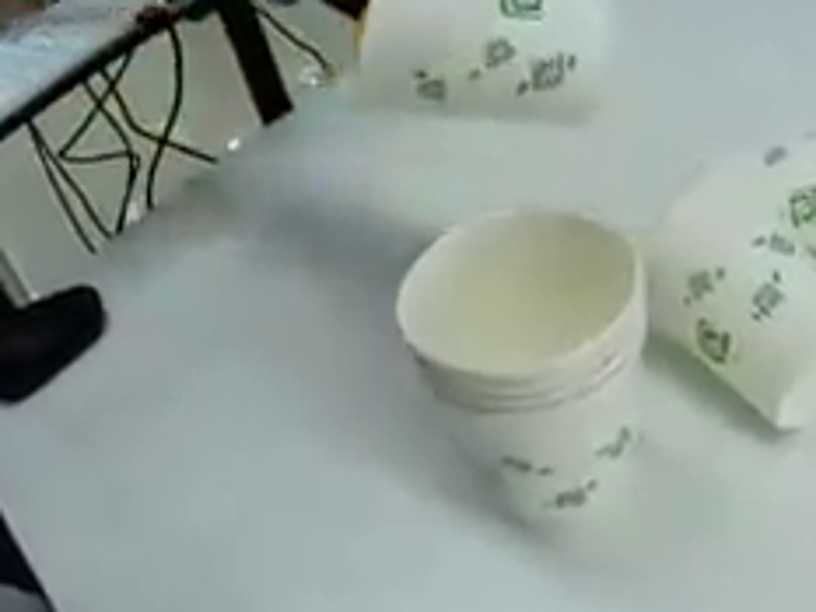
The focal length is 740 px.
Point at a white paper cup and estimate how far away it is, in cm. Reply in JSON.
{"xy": [747, 302], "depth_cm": 26.0}
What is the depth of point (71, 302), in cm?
42.6
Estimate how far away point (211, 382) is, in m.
0.368
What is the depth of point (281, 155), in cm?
55.7
